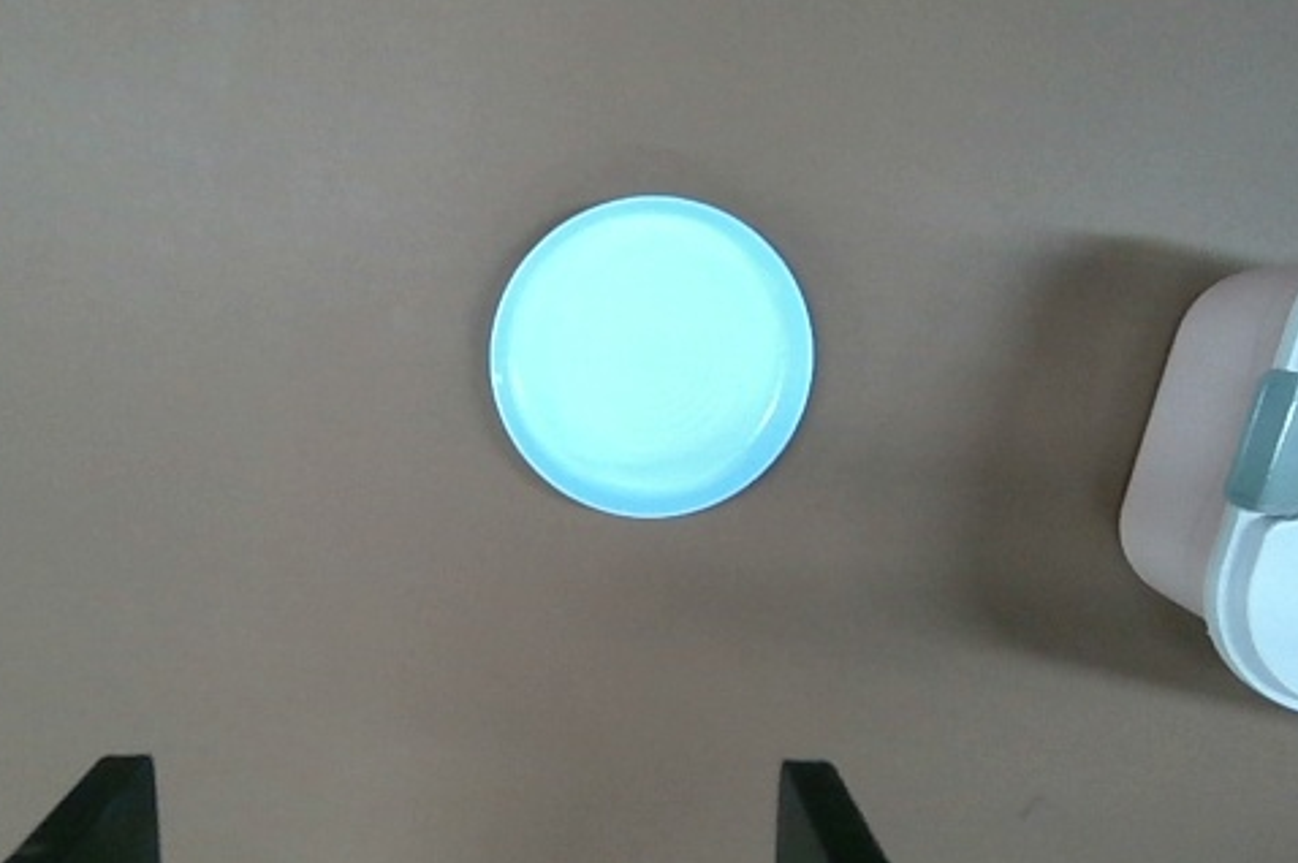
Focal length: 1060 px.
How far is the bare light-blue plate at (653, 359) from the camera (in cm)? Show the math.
Physical size ≈ 18.6 cm
Opposite edges: (490, 356), (813, 356)
Size in pixels = 813 − 490 = 323 px
Distance = focal length × physical size ÷ size in pixels = 1060 × 18.6 ÷ 323 = 61.0 cm
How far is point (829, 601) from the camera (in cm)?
64.1
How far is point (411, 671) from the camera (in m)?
0.650
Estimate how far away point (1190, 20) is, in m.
0.595
